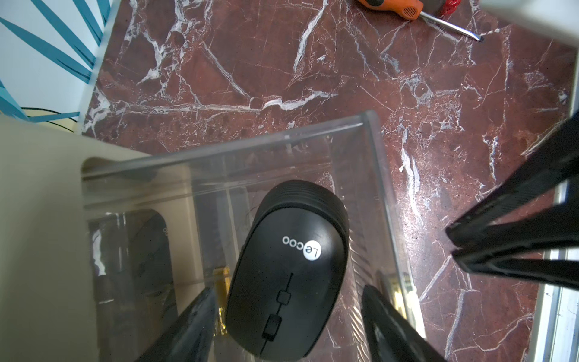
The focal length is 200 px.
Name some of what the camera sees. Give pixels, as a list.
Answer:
- orange screwdriver (398, 8)
- clear drawer (282, 138)

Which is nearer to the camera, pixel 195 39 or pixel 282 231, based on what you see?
pixel 282 231

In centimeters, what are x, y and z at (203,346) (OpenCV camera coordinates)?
(-3.4, 6.3, 8.1)

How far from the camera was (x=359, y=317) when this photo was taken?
27.7cm

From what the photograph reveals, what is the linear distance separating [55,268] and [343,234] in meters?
0.11

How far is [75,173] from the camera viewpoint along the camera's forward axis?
0.07 m

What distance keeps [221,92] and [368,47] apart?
235 mm

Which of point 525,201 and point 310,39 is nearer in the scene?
point 525,201

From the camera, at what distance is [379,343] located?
0.08 metres

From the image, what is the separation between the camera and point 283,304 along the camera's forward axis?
106 millimetres

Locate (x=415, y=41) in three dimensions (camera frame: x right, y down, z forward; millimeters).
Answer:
(188, -194, 301)

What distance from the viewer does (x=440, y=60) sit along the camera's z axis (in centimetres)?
29.6

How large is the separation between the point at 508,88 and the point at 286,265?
395 millimetres

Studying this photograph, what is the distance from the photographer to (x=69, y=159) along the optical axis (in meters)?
0.07

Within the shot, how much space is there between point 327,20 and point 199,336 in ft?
1.26

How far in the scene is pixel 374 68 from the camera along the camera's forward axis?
0.994 feet

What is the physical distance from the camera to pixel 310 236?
104mm

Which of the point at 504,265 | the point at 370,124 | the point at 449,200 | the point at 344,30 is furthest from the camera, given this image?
the point at 344,30
